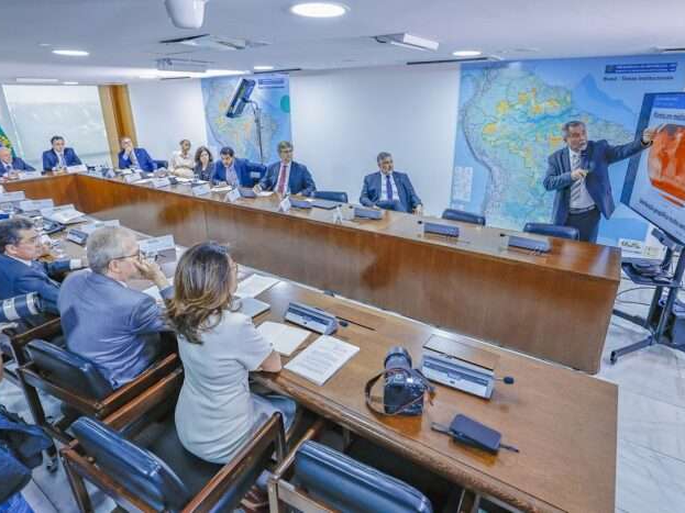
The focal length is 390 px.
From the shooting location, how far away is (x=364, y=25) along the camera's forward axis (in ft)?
7.31

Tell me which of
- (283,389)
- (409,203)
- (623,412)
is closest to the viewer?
(283,389)

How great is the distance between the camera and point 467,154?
4994mm

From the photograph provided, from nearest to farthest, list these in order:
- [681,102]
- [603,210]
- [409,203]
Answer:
1. [681,102]
2. [603,210]
3. [409,203]

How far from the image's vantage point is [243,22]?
2.10 metres

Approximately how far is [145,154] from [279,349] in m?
6.37

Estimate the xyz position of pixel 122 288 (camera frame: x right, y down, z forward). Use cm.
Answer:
(-94, 14, 161)

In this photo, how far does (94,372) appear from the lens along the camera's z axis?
149 centimetres

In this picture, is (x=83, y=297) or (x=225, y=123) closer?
(x=83, y=297)

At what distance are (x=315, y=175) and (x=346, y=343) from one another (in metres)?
5.18

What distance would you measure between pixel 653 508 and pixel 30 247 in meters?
3.43

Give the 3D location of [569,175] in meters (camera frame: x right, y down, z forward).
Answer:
(1.97, -0.71, 3.43)

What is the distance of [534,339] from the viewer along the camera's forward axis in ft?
9.04

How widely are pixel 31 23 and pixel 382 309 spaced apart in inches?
117

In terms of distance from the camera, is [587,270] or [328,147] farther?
[328,147]

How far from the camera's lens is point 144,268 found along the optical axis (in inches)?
73.0

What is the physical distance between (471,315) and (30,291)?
9.24 feet

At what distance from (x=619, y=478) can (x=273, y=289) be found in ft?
6.64

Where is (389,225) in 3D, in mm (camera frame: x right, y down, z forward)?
(405, -267, 3364)

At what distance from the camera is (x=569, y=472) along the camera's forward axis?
112 centimetres

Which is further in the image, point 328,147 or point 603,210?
point 328,147

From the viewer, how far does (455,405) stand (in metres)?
1.37

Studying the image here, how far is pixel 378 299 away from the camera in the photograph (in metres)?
3.41
